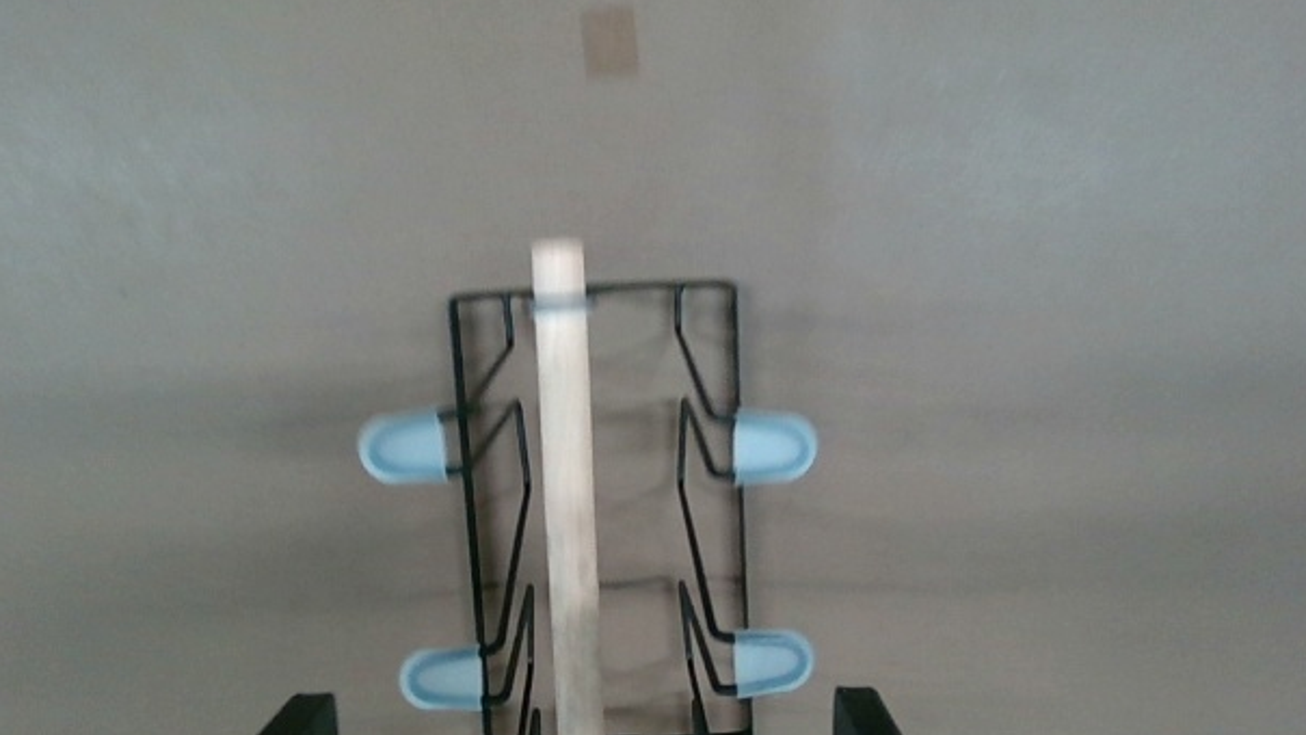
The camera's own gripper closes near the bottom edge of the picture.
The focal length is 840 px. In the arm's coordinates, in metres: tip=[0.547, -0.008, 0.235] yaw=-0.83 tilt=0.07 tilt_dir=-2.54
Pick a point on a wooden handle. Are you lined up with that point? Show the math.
Wooden handle: pixel (569, 554)
Going straight down, the gripper lands at: (625, 442)
Error right in the picture ≈ -0.010 m
Error up in the picture ≈ 0.007 m, after correcting for the viewing angle (in raw pixels, the point is below the landing spot)
Picture right, in the arm's axes = (cos(yaw), sin(yaw)) = (cos(-0.83), sin(-0.83)) = (0.675, -0.738)
Picture up, in the arm's axes = (-sin(yaw), cos(yaw)) = (0.738, 0.675)
Move = error right × picture right + error up × picture up = -0.010 × (0.675, -0.738) + 0.007 × (0.738, 0.675) = (-0.002, 0.012) m
Goal = tip + move = (0.547, -0.008) + (-0.002, 0.012) = (0.545, 0.004) m
Distance to move = √((-0.002)² + 0.012²) = 0.012 m
Lined up (within 0.02 m)? 0.012 < 0.02, so yes
